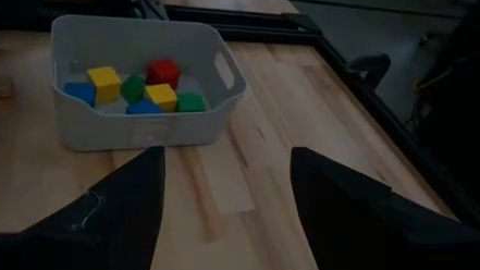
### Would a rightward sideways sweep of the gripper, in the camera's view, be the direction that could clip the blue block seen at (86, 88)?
no

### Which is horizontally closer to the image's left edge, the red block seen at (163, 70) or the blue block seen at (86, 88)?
the blue block

